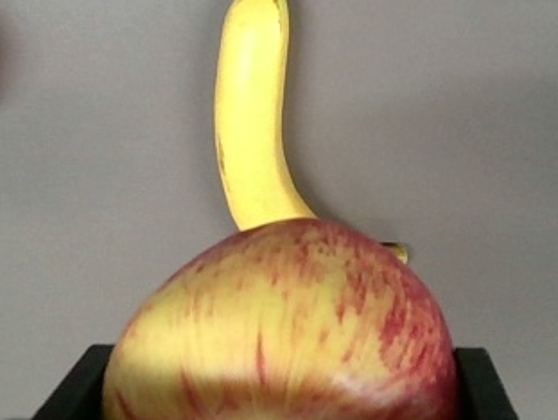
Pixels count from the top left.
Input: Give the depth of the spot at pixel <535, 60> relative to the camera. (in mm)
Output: 380
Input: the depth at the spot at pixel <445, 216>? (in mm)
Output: 423
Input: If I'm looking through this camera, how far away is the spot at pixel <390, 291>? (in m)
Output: 0.13
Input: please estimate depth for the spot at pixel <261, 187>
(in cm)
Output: 39
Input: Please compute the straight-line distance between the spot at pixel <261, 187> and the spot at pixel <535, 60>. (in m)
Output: 0.17
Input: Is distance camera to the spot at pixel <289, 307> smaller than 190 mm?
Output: yes
